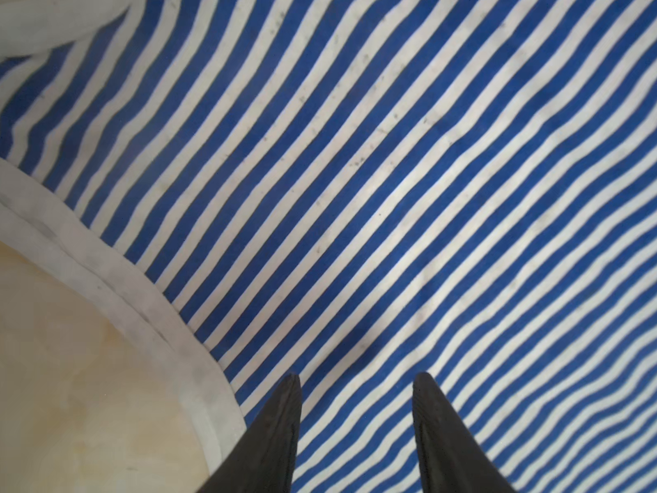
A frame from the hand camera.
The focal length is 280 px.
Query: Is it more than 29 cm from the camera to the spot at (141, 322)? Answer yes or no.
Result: No.
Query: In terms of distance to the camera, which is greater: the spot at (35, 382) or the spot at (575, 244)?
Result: The spot at (35, 382).
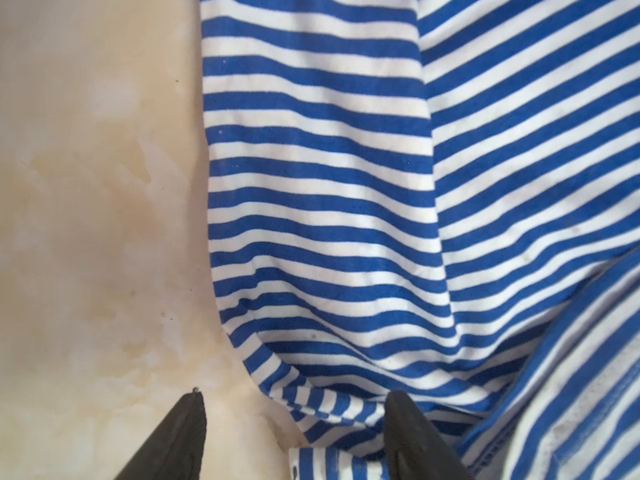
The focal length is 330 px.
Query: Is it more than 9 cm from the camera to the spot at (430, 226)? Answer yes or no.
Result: Yes.
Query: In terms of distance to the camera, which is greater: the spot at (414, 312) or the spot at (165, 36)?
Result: The spot at (414, 312).
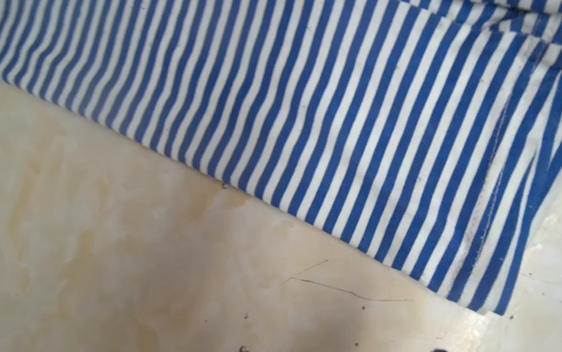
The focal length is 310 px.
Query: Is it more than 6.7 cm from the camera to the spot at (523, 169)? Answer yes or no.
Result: Yes.
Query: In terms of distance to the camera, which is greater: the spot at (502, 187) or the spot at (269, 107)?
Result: The spot at (269, 107).
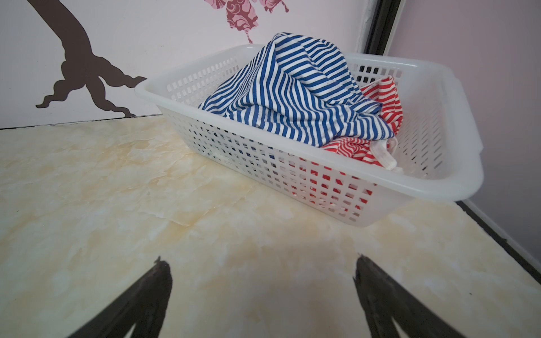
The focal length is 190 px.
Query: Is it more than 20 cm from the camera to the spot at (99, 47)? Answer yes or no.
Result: Yes.
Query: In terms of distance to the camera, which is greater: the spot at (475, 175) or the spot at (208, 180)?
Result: The spot at (208, 180).
